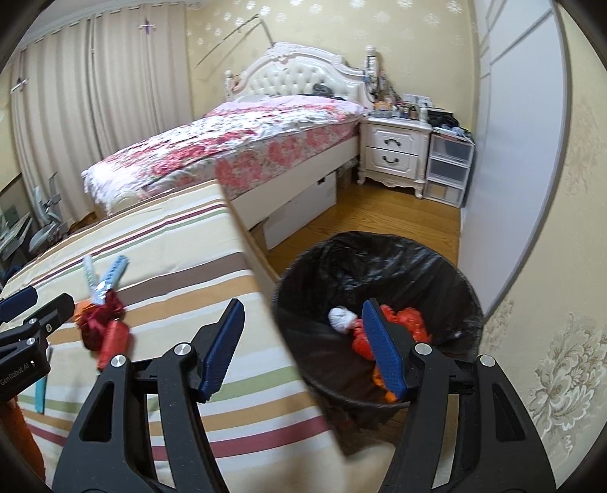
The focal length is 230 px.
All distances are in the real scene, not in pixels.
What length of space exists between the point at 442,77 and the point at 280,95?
1.589 m

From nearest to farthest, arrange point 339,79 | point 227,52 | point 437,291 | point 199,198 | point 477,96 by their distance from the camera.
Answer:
point 437,291
point 199,198
point 477,96
point 339,79
point 227,52

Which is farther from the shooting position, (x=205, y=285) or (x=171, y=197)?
(x=171, y=197)

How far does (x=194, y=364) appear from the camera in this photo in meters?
0.067

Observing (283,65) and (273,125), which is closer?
(273,125)

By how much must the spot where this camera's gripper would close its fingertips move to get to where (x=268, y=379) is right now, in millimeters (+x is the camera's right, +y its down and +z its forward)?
(-26, 55, 10)

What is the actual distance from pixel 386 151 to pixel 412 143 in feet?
0.717

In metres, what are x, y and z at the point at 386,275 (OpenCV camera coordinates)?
(0.127, 0.047, 0.345)

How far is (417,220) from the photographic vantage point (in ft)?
4.613

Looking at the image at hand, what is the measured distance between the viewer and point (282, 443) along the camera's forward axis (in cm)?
10.3

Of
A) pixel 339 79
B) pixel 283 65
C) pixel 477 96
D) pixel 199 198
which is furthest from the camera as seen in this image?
pixel 283 65

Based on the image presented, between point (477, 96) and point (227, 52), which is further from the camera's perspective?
point (227, 52)

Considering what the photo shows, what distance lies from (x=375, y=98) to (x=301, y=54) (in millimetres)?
877

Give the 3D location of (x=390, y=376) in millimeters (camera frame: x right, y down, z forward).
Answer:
(31, 47, 70)

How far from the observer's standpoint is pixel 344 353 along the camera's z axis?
294 millimetres

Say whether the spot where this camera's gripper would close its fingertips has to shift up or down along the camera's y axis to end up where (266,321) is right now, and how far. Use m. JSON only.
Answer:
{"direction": "down", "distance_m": 0.024}

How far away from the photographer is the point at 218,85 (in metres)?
2.481

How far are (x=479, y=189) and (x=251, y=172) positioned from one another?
1.088m

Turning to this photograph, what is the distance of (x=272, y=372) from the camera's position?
0.468 feet

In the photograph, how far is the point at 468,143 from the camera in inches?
47.55

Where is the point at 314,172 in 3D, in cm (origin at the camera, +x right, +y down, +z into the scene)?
(6.0, -41.1, 128.5)

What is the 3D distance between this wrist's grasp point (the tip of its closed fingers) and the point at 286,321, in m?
0.175

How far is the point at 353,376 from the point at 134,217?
443mm

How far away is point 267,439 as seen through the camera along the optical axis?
0.105m

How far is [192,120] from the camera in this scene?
2706mm

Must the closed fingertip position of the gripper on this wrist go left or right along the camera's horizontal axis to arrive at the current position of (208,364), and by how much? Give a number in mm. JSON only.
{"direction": "left", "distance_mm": 33}

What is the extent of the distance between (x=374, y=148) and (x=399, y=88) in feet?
2.246
